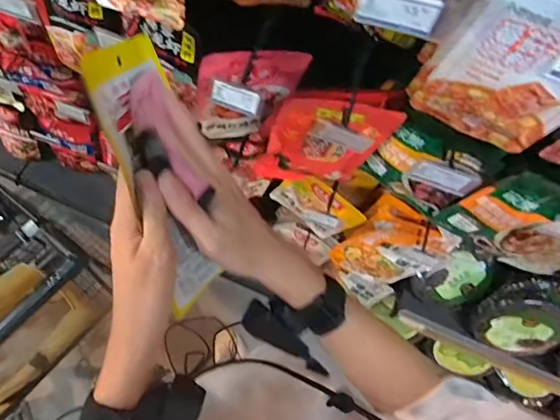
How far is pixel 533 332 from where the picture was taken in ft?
3.773

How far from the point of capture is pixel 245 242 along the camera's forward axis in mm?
387

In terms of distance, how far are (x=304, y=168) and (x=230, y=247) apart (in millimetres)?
465

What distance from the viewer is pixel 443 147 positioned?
704mm

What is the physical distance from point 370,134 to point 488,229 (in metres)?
0.257

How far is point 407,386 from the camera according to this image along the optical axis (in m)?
0.453

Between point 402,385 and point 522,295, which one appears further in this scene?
point 522,295

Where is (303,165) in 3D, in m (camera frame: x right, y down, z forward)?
(0.034, -0.079, 0.819)

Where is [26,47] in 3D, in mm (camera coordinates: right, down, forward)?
(-504, -324, 825)

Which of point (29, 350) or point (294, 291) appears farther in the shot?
point (29, 350)

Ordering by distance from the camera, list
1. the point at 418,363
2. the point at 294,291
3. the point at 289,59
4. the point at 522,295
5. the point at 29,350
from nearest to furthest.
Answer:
1. the point at 294,291
2. the point at 418,363
3. the point at 289,59
4. the point at 29,350
5. the point at 522,295

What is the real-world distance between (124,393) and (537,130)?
549 mm

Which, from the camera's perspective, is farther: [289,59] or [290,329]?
[289,59]

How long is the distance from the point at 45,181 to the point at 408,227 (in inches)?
45.58

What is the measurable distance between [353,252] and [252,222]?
736 millimetres

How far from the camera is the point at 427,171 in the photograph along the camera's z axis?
64.4cm

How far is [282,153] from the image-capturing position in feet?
2.650

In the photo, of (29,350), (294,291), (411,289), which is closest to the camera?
(294,291)

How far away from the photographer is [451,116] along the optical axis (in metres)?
0.634

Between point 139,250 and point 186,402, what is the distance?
0.132m

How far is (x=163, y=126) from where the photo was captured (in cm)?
37.3

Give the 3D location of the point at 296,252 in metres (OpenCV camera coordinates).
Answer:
(0.011, 0.037, 0.419)

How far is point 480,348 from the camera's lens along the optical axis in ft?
4.011
